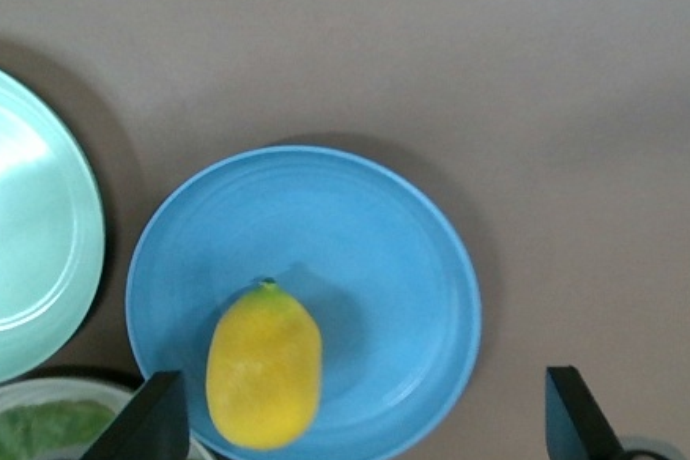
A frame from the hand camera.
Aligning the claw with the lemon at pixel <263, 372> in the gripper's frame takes 2.3 inches left and 2.4 inches down.
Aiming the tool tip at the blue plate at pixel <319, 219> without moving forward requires 1.5 inches left and 0.1 inches up.
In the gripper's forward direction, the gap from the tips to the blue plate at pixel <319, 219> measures 7.1 inches.
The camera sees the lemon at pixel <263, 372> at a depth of 11.6 inches.
